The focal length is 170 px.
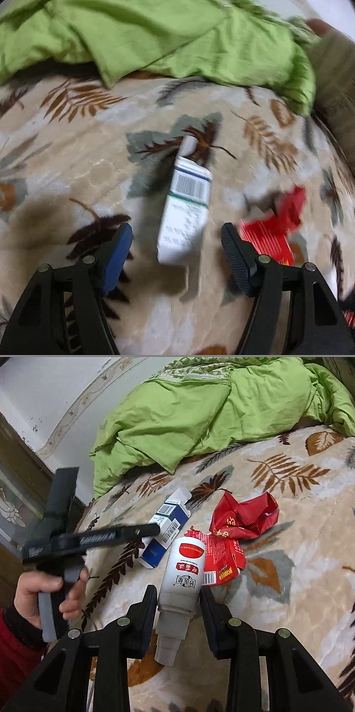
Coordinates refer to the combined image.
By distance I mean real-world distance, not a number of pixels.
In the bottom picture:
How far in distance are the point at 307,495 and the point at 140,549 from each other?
0.30 m

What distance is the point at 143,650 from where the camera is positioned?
0.208 ft

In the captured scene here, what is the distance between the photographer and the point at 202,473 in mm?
376

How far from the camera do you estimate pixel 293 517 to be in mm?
182

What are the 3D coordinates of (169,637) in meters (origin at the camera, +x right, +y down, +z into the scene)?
(-0.006, 0.070, 0.099)

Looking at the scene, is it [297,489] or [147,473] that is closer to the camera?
[297,489]

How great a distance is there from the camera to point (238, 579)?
0.18 metres

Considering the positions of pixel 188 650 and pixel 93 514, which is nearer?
pixel 188 650

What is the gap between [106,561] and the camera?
336 millimetres

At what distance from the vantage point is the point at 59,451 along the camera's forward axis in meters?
0.82

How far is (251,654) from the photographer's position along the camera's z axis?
0.05 metres

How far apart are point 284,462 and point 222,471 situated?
5.40 inches

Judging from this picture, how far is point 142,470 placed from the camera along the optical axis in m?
0.57

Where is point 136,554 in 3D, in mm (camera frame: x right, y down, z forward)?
(-76, 36, 301)

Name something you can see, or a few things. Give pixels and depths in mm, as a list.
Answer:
- crumpled red wrapper (245, 515): 183 mm
- leaf-patterned blanket (302, 575): 134 mm
- rumpled green quilt (221, 412): 377 mm
- blue-and-white carton (165, 531): 256 mm
- white bottle (184, 572): 115 mm
- flattened red packet (222, 559): 193 mm

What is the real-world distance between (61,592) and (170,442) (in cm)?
43.5

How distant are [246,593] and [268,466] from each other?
24.8 centimetres
